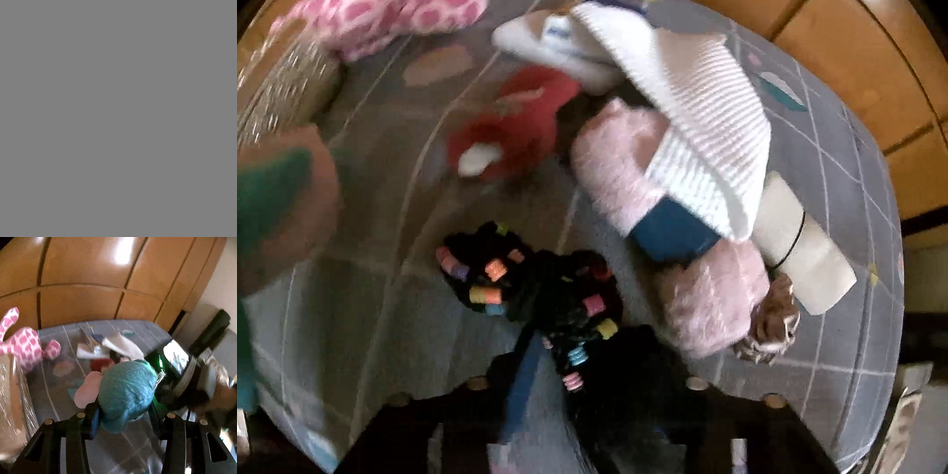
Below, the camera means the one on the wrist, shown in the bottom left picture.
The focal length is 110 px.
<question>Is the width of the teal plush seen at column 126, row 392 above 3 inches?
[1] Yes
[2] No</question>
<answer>2</answer>
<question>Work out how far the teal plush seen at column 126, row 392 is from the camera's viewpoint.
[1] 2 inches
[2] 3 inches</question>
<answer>2</answer>
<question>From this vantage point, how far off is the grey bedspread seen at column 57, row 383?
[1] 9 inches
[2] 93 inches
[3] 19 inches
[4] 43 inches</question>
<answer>1</answer>
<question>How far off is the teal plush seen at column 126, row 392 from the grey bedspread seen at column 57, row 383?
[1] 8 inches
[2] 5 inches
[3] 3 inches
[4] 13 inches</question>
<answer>1</answer>
